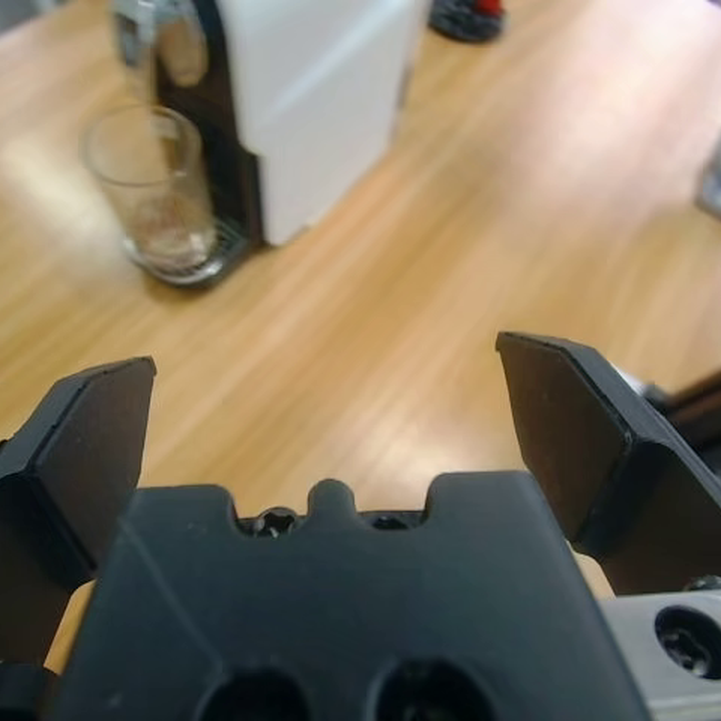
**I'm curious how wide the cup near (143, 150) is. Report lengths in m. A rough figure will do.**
0.06 metres

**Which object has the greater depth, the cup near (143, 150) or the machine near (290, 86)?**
The cup

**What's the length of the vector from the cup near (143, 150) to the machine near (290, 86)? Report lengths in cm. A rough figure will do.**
12 centimetres

